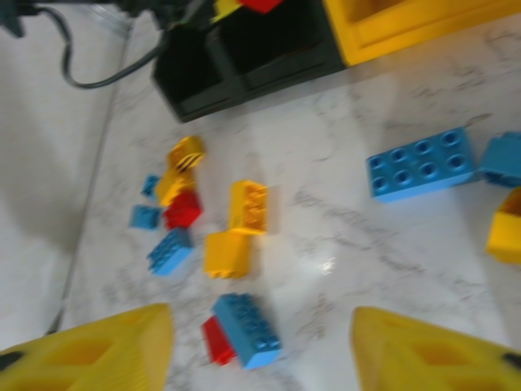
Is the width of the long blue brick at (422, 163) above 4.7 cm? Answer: no
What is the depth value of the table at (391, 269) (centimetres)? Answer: 22.5 cm.
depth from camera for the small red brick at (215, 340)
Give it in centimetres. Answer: Somewhere near 30.3 cm.
